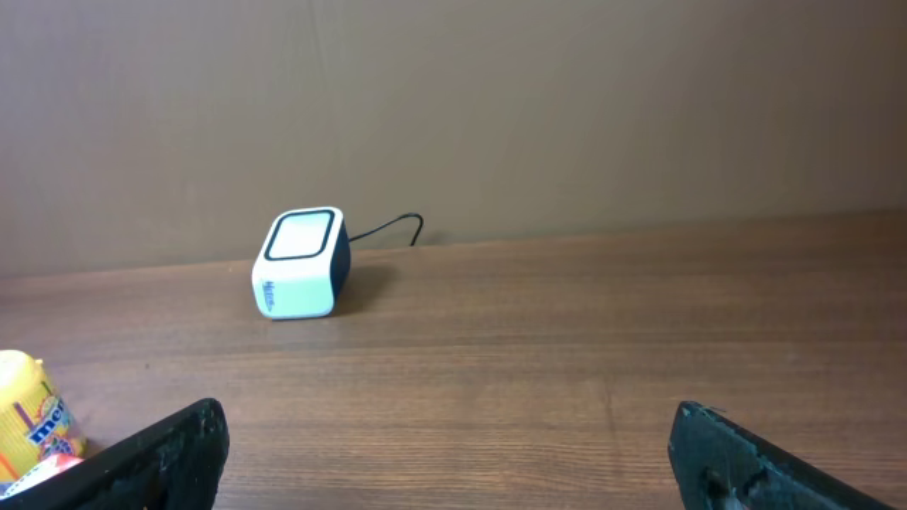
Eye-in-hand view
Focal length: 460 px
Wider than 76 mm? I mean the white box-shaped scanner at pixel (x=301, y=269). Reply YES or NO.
YES.

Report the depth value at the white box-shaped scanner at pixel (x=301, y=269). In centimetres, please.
Approx. 48.8 cm.

